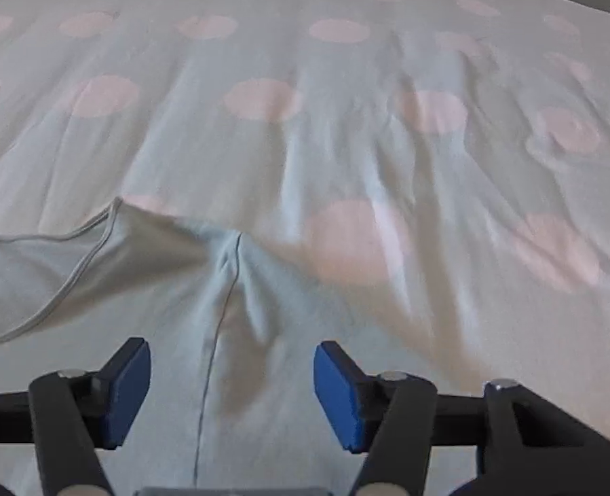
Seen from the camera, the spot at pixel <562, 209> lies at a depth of 14.3 inches.
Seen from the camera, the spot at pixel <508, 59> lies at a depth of 21.6 inches.
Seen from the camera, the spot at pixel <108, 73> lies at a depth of 17.8 inches.
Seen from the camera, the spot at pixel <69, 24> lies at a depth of 21.0 inches.
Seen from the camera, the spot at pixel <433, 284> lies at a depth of 12.0 inches.
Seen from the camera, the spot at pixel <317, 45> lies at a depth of 20.4 inches.
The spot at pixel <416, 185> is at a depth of 14.4 inches.
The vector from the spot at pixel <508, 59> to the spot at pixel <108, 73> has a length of 17.8 inches.
